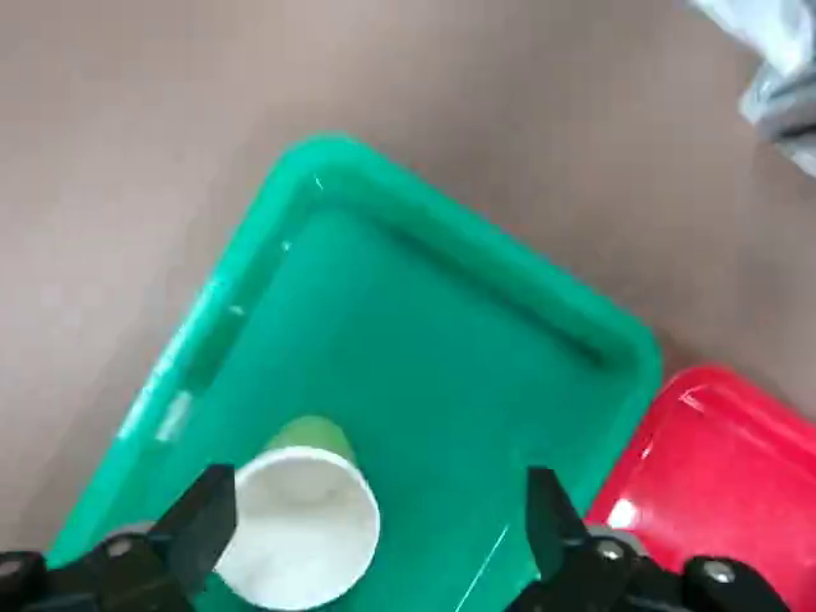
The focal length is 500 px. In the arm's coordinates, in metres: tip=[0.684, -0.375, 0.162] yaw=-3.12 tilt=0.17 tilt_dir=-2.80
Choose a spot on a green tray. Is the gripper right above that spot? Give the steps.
Green tray: pixel (364, 302)
Spot straight below the gripper: (361, 375)
Error right in the image ≈ 0.002 m
Error up in the image ≈ 0.046 m
Image right, in the arm's axes = (cos(yaw), sin(yaw)) = (cos(-3.12), sin(-3.12)) = (-1.000, -0.022)
Image up, in the arm's axes = (-sin(yaw), cos(yaw)) = (0.022, -1.000)
Move = error right * image right + error up * image up = 0.002 * (-1.000, -0.022) + 0.046 * (0.022, -1.000) = (-0.001, -0.046) m
Target = tip + move = (0.684, -0.375) + (-0.001, -0.046) = (0.683, -0.421) m
Length of the move = sqrt((-0.001)^2 + (-0.046)^2) = 0.046 m
Lined up (within 0.02 m)? 0.046 >= 0.02, so no
